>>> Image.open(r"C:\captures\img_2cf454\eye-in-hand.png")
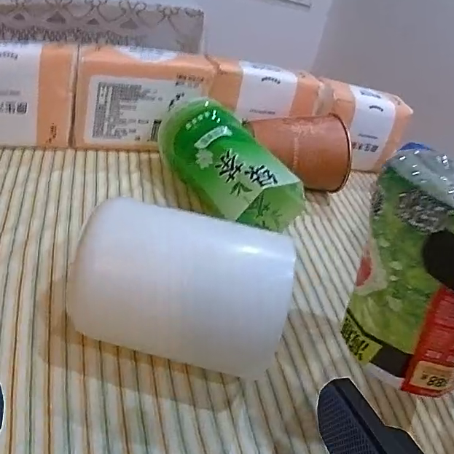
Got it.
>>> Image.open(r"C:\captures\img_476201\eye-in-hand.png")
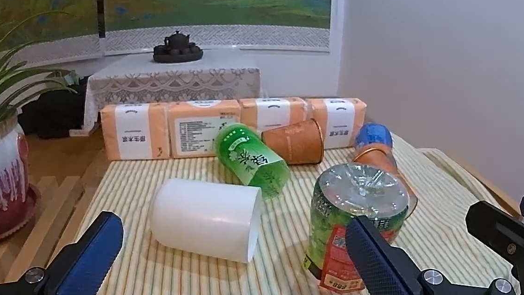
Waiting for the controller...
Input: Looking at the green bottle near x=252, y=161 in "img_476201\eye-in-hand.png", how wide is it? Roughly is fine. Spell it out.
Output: six centimetres
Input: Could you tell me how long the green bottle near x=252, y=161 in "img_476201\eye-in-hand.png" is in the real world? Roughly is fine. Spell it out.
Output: twelve centimetres
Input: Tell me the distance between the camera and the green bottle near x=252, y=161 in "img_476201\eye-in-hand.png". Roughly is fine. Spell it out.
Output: thirty-five centimetres
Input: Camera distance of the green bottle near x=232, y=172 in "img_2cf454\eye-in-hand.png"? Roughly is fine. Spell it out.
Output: twenty-nine centimetres
